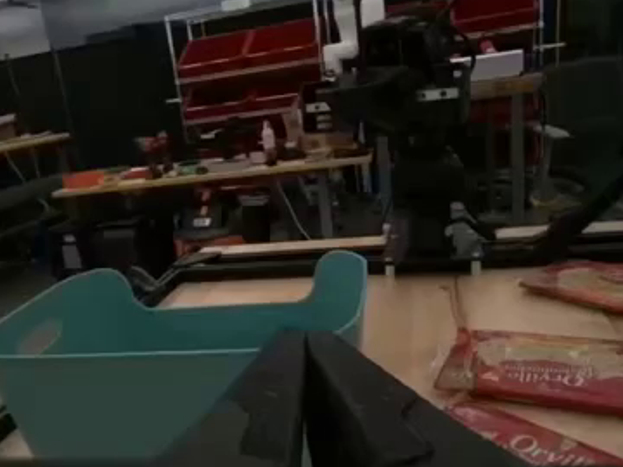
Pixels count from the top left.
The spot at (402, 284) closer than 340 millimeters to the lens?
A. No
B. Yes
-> A. No
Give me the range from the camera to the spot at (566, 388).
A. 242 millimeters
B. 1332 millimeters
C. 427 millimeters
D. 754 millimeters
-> C. 427 millimeters
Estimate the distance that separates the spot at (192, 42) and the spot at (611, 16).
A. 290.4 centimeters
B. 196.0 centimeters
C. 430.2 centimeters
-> A. 290.4 centimeters
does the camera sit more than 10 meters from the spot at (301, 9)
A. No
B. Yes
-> A. No
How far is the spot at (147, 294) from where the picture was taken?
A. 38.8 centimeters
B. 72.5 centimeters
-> B. 72.5 centimeters
